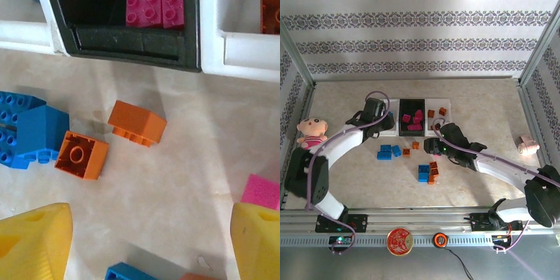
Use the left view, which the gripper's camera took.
Which side would I find the loose bricks located at 82,155 on relative to my fingers, left or right? My answer: left.
Report the horizontal and vertical correction that brings the gripper in line with the black bin located at 128,48. Correction is 16 mm left and 23 mm up.
Approach-axis distance from fingertips to the loose bricks located at 82,155, please. Looks like 115 mm.
